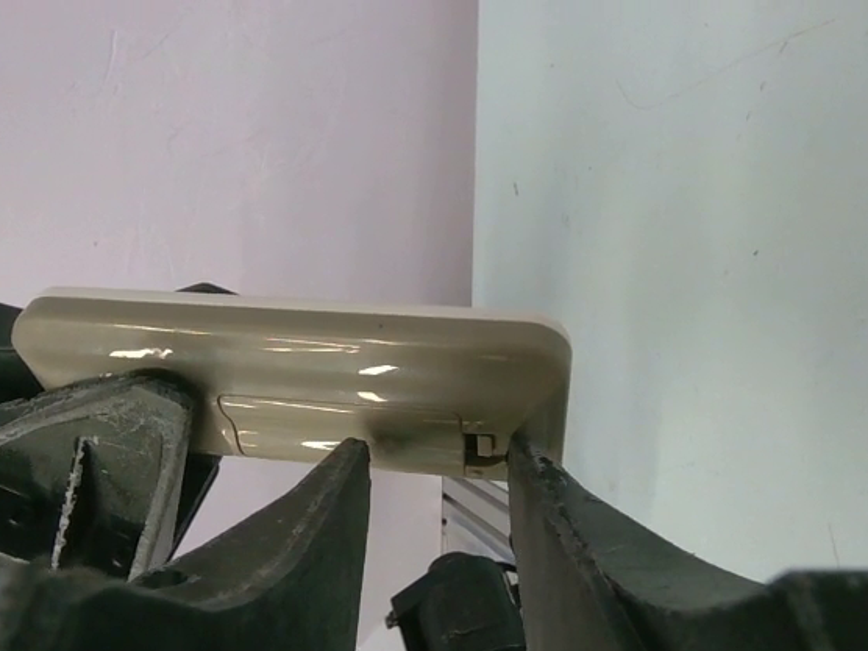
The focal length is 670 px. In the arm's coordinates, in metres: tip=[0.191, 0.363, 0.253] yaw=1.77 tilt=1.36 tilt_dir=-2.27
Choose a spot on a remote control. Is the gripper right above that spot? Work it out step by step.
Remote control: at (291, 367)
Where the gripper would land: (438, 454)
Error right in the picture ≈ -0.004 m
Error up in the picture ≈ 0.019 m
Picture right, in the arm's axes = (cos(yaw), sin(yaw)) = (cos(1.77), sin(1.77)) = (-0.198, 0.980)
Picture up, in the arm's axes = (-sin(yaw), cos(yaw)) = (-0.980, -0.198)
Move = error right · picture right + error up · picture up = -0.004 · (-0.198, 0.980) + 0.019 · (-0.980, -0.198) = (-0.018, -0.008) m
Goal = tip + move = (0.191, 0.363) + (-0.018, -0.008) = (0.173, 0.355) m
Distance to move = √((-0.018)² + (-0.008)²) = 0.01970 m
Lined up (within 0.02 m)? 0.01970 < 0.02, so yes
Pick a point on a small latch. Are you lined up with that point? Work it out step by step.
Small latch: at (483, 447)
Where the gripper would land: (438, 454)
Error right in the picture ≈ 0.005 m
Error up in the picture ≈ 0.002 m
Picture right, in the arm's axes = (cos(yaw), sin(yaw)) = (cos(1.77), sin(1.77)) = (-0.198, 0.980)
Picture up, in the arm's axes = (-sin(yaw), cos(yaw)) = (-0.980, -0.198)
Move = error right · picture right + error up · picture up = 0.005 · (-0.198, 0.980) + 0.002 · (-0.980, -0.198) = (-0.003, 0.005) m
Goal = tip + move = (0.191, 0.363) + (-0.003, 0.005) = (0.188, 0.368) m
Distance to move = √((-0.003)² + 0.005²) = 0.006 m
Lined up (within 0.02 m)? 0.006 < 0.02, so yes
